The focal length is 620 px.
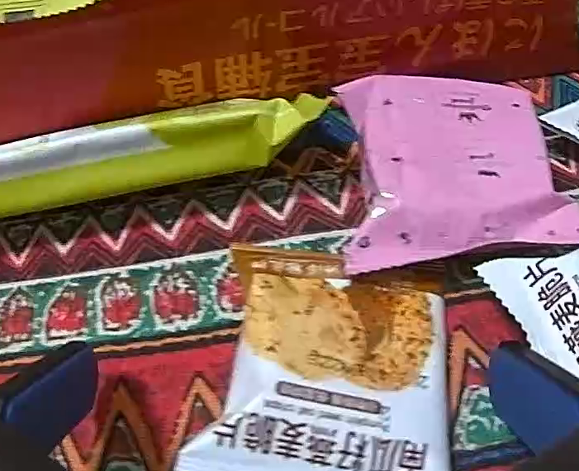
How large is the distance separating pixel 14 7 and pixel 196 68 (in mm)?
67

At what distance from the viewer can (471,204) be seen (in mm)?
174

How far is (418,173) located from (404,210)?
0.047 ft

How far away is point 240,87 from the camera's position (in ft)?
0.716

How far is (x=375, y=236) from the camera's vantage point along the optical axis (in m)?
0.174

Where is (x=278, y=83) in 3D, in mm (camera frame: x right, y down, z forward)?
(-4, -55, 220)

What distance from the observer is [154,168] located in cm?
18.6

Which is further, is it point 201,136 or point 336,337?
point 201,136

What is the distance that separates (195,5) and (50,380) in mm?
127

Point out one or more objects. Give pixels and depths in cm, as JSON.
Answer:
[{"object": "orange box", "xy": [304, 39], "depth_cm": 20.7}, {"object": "long yellow-green packet", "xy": [122, 160], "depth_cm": 18.3}, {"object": "oat-crisp packet", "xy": [333, 386], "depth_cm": 14.5}, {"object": "pink packet", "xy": [457, 169], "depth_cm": 18.2}]

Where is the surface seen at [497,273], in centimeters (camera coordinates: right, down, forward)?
(5.5, 1.1, 15.8)

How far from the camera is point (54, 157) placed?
0.581 feet

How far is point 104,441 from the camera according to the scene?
0.151 m

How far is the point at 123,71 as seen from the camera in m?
0.202

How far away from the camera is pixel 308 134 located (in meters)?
0.228

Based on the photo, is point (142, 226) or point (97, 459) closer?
point (97, 459)

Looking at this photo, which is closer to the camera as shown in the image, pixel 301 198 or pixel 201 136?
pixel 201 136

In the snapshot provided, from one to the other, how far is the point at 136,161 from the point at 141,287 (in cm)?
3.8
